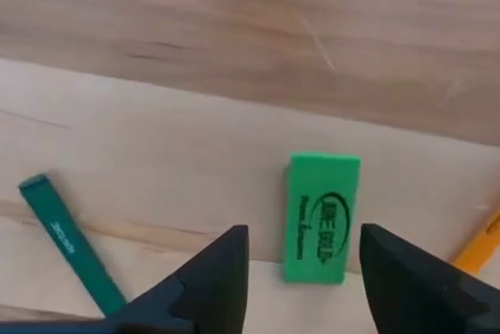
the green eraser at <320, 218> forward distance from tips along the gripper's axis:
8 mm.
